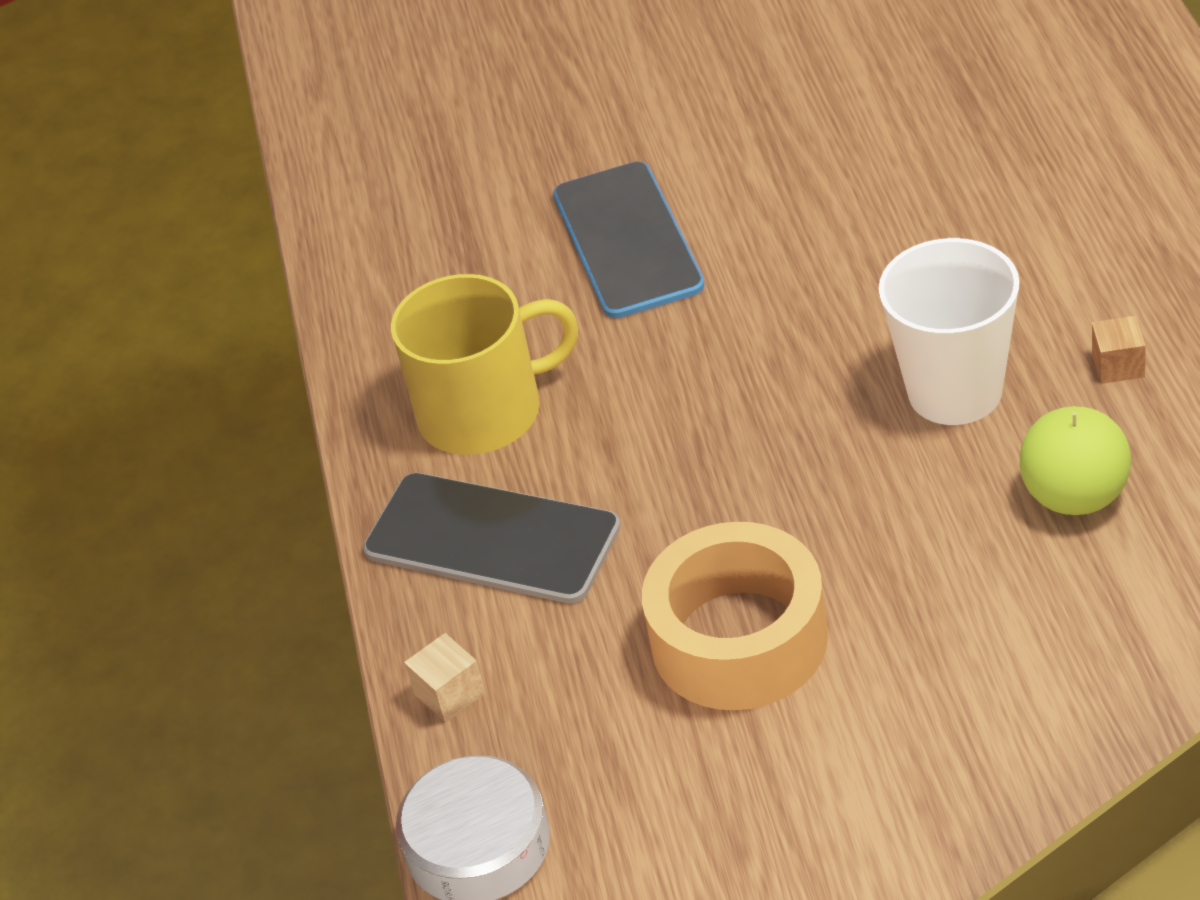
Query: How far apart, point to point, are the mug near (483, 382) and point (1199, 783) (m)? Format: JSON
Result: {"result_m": 0.53}
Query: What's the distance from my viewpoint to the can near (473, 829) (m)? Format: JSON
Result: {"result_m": 1.42}
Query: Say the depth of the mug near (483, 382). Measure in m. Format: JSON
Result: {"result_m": 1.63}
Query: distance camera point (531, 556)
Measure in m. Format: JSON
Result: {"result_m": 1.60}
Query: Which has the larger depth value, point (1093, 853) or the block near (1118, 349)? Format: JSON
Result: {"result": "block near (1118, 349)"}
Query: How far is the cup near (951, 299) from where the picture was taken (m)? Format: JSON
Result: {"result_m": 1.64}
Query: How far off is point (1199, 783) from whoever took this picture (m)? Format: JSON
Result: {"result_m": 1.37}
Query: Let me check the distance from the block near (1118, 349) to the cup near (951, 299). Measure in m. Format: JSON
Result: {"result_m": 0.11}
